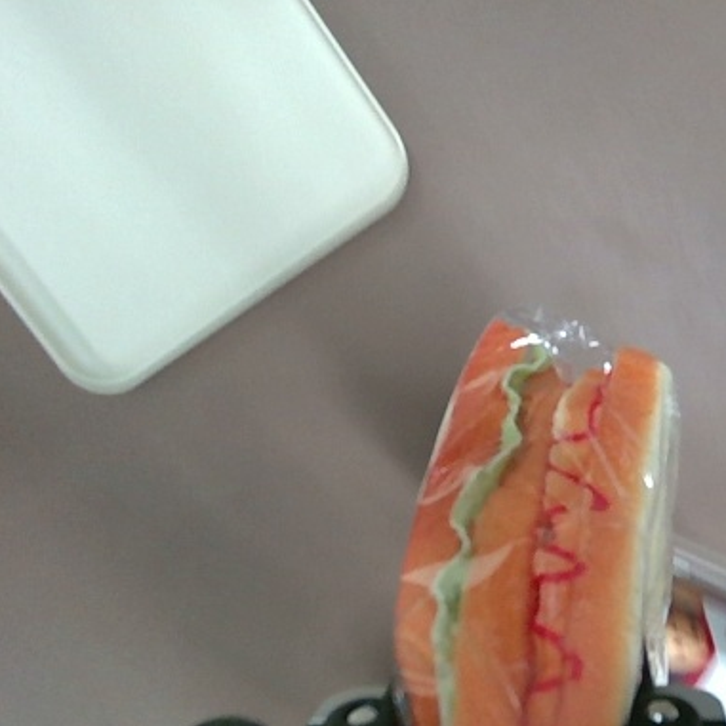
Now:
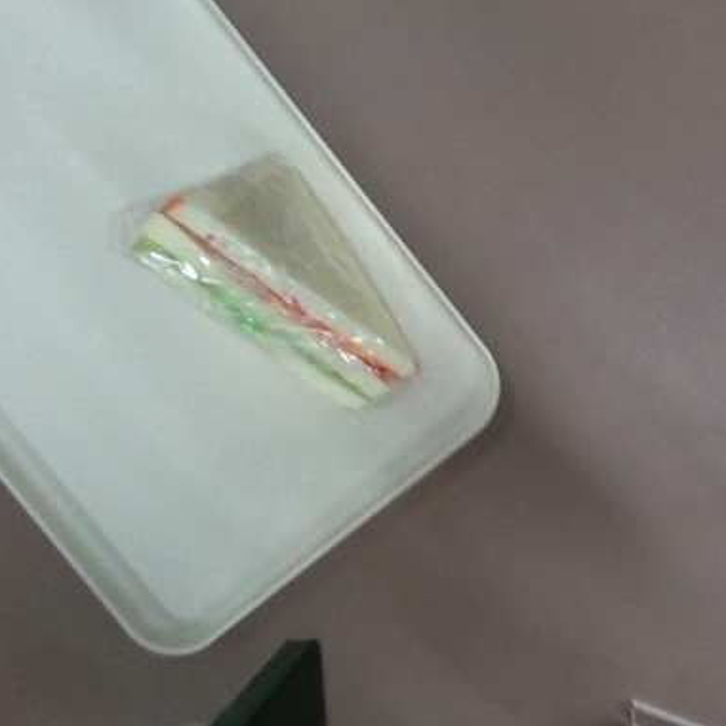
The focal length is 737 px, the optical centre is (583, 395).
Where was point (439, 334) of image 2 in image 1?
[357, 118]
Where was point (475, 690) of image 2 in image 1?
[372, 446]
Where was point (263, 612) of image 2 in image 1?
[185, 362]
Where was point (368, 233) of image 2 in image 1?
[297, 17]
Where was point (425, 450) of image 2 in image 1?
[339, 225]
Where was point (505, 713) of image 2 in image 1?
[398, 468]
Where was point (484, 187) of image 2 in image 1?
out of view
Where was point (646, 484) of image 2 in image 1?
[536, 273]
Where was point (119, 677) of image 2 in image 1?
[51, 411]
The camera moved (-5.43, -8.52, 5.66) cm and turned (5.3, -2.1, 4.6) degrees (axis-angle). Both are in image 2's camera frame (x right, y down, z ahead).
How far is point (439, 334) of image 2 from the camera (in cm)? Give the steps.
In image 1: (357, 118)
Lens distortion: small
Corrected for the turn = (357, 118) rotated by (-5.3, 2.1, -4.6) degrees = (374, 213)
Shift in y = 213 - 334 = -121 px
Pixels from centre = 213 - 395 = -182 px
Depth = (focal length * move down - pixels from centre * move ahead) / shift = (737 * (-8.52) - (-182) * 5.66) / (-121) = (-6279.24 - (-1030.12)) / (-121) = -5249.12 / (-121) = 43.4 cm
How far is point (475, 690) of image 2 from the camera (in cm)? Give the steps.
In image 1: (372, 446)
Lens distortion: small
Corrected for the turn = (372, 446) rotated by (-5.3, 2.1, -4.6) degrees = (406, 530)
Shift in y = 530 - 690 = -160 px
Pixels from centre = 530 - 395 = 135 px
Depth = (focal length * move down - pixels from centre * move ahead) / shift = (737 * (-8.52) - 135 * 5.66) / (-160) = (-6279.24 - 764.1) / (-160) = -7043.34 / (-160) = 44.0 cm
